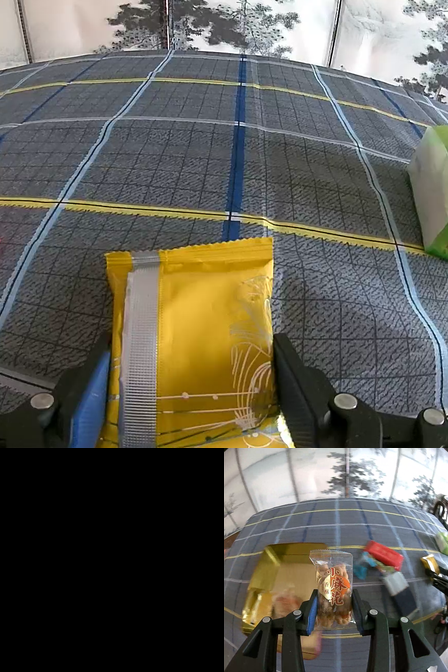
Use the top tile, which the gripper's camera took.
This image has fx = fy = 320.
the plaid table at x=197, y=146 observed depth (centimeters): 22.6
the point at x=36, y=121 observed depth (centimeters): 25.7
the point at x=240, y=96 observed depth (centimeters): 30.3
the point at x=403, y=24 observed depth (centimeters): 72.6
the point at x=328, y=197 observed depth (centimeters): 19.7
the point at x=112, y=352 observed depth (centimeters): 9.5
